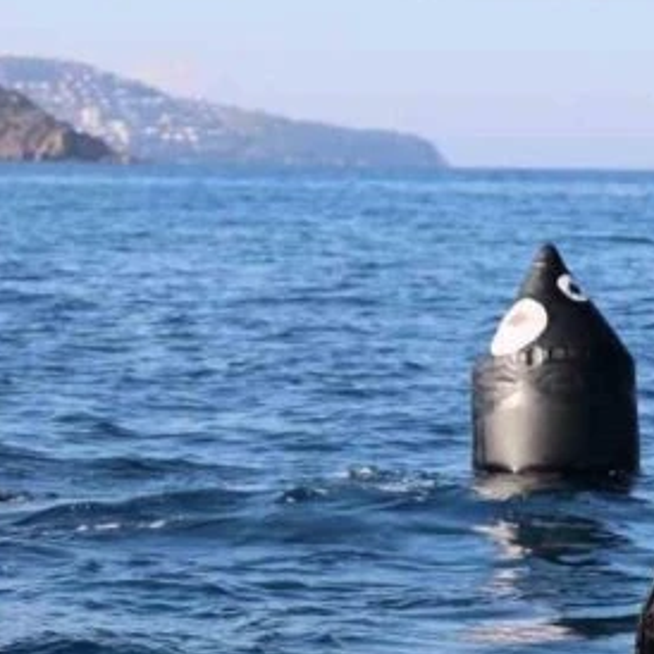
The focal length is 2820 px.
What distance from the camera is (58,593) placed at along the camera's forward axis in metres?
14.0

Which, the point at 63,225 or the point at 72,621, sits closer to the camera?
the point at 72,621

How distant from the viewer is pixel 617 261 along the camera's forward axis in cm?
5961

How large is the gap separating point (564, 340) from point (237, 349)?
13.9 metres

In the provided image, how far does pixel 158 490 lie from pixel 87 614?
500cm

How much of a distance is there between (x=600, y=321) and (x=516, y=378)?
0.64 metres

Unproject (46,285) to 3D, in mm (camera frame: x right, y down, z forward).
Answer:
(-4514, -675, 45234)

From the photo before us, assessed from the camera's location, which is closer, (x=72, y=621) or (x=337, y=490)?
(x=72, y=621)

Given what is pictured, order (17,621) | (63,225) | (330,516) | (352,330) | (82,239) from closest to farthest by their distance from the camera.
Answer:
(17,621)
(330,516)
(352,330)
(82,239)
(63,225)

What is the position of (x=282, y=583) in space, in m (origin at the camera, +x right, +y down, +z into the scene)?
(-0.23, 1.34, 14.69)

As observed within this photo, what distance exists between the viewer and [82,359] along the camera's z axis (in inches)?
1166

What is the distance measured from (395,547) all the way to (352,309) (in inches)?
957

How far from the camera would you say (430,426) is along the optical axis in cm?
2314

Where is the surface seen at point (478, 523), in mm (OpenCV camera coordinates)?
(899, 1169, 16732)

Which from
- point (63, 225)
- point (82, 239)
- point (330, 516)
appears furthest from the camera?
point (63, 225)

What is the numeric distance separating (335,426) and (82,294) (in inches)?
779

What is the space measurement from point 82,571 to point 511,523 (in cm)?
298

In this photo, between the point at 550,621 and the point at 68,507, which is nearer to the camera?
the point at 550,621

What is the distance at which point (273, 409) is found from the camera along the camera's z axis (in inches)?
957

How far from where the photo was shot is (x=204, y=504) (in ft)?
57.7

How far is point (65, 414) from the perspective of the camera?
77.0 ft

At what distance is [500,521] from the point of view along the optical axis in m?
16.8

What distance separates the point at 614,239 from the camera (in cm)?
7391
